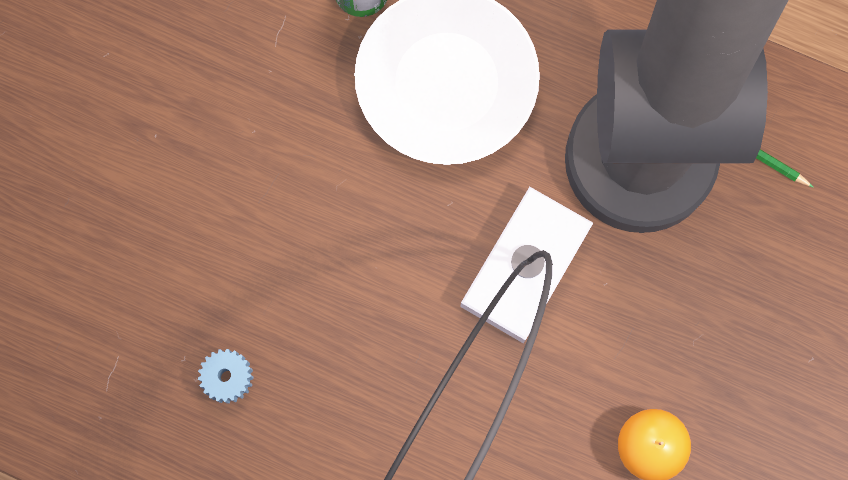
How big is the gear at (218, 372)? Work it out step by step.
Actual span ≈ 4.7 cm
Opposite edges: (201, 363), (247, 387)
Span in the image = sqrt((247 - 201)^2 + (387 - 363)^2) = 52 px
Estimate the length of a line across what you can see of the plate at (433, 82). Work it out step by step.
Actual span ≈ 17.0 cm
Opposite edges: (355, 82), (538, 82)
Span in the image = 538 - 355 = 183 px
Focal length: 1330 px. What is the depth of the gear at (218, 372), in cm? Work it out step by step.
Distance from the camera = focal length * actual span / span in the image = 1330 * 4.7 / 52 = 120.2 cm
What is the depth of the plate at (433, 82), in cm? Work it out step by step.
Distance from the camera = focal length * actual span / span in the image = 1330 * 17.0 / 183 = 123.6 cm
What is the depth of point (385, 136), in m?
1.229
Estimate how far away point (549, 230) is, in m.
1.206
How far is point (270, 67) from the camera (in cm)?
126.7
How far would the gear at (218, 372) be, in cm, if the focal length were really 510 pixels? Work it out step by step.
Distance from the camera = focal length * actual span / span in the image = 510 * 4.7 / 52 = 46.1 cm
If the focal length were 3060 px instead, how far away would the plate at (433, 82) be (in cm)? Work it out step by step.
Distance from the camera = focal length * actual span / span in the image = 3060 * 17.0 / 183 = 284.3 cm
